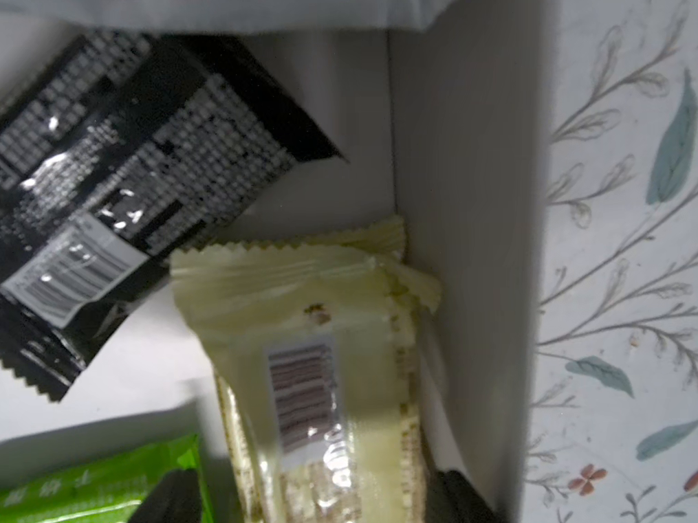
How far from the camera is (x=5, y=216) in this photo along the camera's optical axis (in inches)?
3.25

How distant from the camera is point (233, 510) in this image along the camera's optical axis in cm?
14.0

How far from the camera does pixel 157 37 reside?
2.90 inches

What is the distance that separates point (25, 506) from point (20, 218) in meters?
0.07

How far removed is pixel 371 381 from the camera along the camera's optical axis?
10.0 centimetres

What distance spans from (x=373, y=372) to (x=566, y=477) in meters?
0.13

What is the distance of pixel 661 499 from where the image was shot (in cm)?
20.6

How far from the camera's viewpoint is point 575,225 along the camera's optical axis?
139 millimetres

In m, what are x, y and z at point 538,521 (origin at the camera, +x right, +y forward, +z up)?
(0.072, 0.192, -0.093)

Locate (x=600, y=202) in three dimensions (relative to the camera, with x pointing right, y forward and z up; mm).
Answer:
(72, 138, 16)

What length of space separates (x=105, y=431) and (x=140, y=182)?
73 mm

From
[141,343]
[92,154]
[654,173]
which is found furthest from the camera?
[654,173]

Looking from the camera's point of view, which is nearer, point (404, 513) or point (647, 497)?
point (404, 513)

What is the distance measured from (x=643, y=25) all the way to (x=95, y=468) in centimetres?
17.6

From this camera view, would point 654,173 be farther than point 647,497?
No

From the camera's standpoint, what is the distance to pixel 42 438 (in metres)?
0.12

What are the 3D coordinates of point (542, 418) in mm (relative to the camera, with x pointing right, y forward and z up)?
(66, 168, -50)

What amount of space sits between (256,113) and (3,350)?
0.07 m

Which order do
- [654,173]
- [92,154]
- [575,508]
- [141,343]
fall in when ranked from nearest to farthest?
[92,154] < [141,343] < [654,173] < [575,508]

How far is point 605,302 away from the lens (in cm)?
15.4

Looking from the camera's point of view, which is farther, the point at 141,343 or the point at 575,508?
the point at 575,508

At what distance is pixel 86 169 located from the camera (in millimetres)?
81
